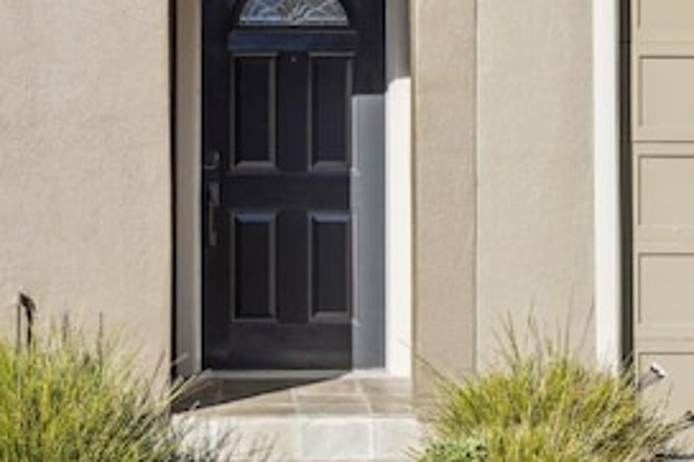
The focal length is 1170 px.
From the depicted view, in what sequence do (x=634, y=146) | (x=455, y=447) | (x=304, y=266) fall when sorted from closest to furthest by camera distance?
1. (x=455, y=447)
2. (x=634, y=146)
3. (x=304, y=266)

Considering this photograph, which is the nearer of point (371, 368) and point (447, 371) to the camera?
point (447, 371)

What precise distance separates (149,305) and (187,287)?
0.88m

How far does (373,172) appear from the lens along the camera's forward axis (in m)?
5.98

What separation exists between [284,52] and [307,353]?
5.12 feet

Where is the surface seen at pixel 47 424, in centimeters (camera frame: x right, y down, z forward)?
(-101, 65, 393)

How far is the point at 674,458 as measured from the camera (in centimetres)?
518

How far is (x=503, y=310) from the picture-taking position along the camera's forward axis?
16.7 ft

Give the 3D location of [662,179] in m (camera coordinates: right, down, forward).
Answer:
(1.39, -0.23, 5.19)

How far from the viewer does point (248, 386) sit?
5.72 meters

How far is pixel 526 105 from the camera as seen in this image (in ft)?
16.5

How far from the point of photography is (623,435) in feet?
15.3

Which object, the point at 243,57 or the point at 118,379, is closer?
the point at 118,379

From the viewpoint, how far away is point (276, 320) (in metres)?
6.08

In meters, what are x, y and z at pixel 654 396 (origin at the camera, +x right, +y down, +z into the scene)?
(1.35, 0.72, 5.23)

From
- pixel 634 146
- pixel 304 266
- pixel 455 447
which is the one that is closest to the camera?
pixel 455 447

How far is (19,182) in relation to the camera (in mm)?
4919

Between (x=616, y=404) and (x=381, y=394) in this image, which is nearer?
(x=616, y=404)

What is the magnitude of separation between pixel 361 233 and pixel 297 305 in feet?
1.64

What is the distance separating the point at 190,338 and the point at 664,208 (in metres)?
2.38

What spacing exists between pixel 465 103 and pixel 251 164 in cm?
147

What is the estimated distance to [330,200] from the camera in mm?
6069

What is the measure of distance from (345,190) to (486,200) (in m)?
1.19
